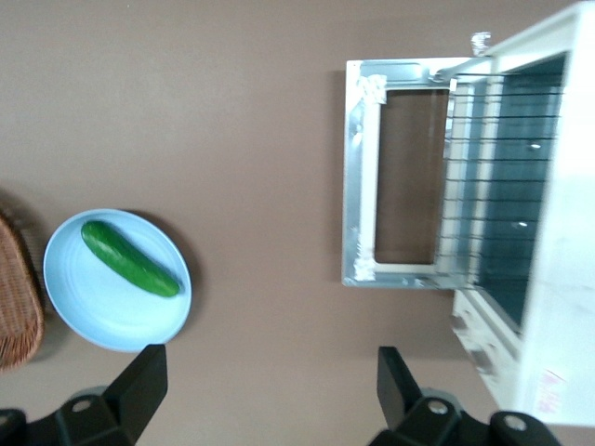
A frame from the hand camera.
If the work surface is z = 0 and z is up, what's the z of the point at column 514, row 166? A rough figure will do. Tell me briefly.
Its height is 6 cm.

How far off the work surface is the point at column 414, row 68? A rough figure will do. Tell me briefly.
It's 4 cm up.

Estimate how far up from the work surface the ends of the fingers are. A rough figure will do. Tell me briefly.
I'd estimate 36 cm.

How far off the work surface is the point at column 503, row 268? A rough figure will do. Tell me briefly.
Its height is 5 cm.

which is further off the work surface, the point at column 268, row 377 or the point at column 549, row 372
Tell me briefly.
It's the point at column 549, row 372.

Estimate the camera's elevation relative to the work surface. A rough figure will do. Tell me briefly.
It's 50 cm up.

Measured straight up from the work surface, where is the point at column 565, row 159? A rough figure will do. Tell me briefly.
It's 21 cm up.

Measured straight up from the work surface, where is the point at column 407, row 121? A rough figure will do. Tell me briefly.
Its height is 0 cm.

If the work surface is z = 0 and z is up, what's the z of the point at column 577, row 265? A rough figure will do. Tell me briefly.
Its height is 21 cm.

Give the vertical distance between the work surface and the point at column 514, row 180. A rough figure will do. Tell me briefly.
Its height is 6 cm.

